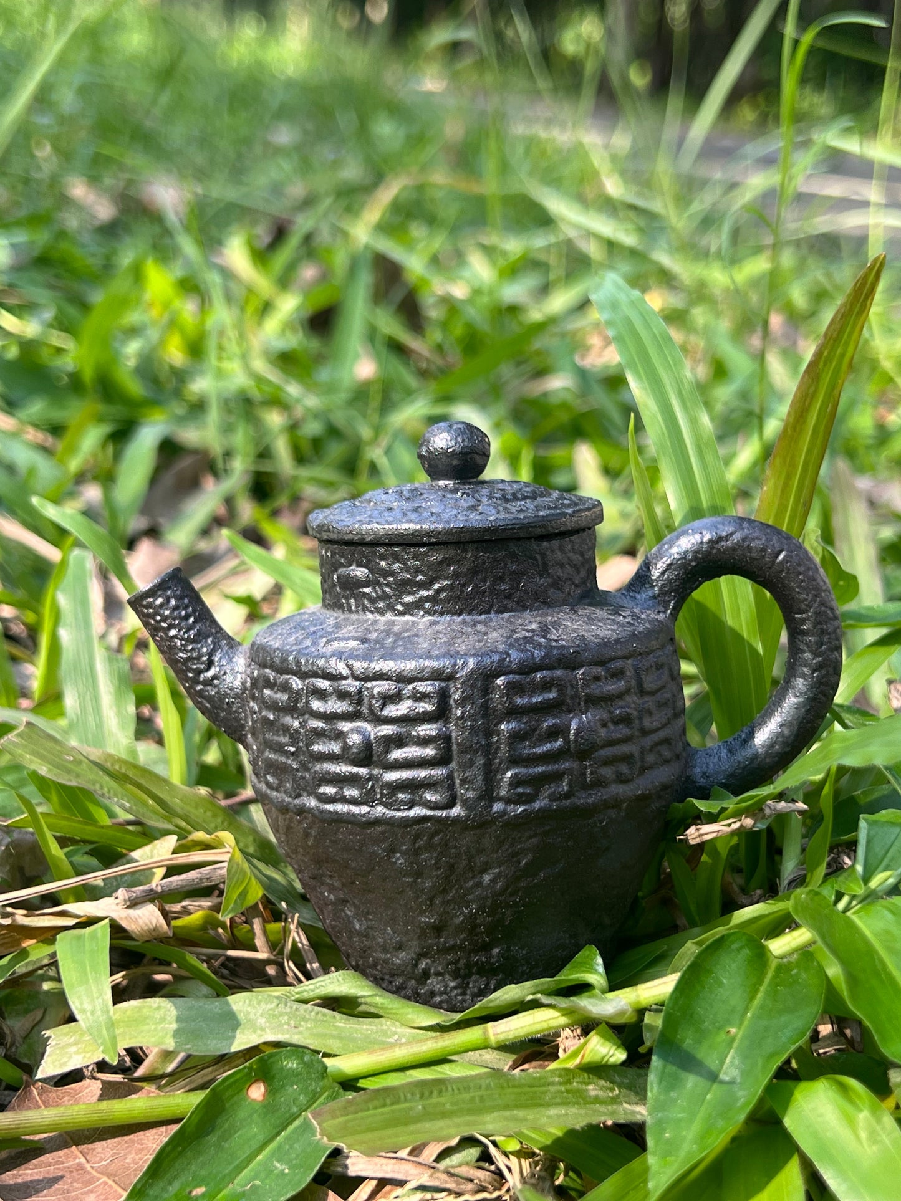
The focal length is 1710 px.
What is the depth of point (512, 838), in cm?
23.7
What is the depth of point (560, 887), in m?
0.243
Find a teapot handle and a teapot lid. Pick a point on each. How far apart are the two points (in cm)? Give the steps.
Teapot handle: pixel (802, 632), depth: about 25.2 cm
Teapot lid: pixel (454, 501), depth: about 24.7 cm
Difference in the image plane: about 5.5 cm
Depth difference = 25.2 - 24.7 = 0.5 cm
Total distance = sqrt(difference in the image plane^2 + depth difference^2) = sqrt(5.5^2 + 0.5^2) = 5.5 cm
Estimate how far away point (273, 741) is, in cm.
24.9
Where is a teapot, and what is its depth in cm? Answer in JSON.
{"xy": [484, 715], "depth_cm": 23.5}
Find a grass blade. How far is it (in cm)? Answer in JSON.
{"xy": [688, 496], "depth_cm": 28.3}
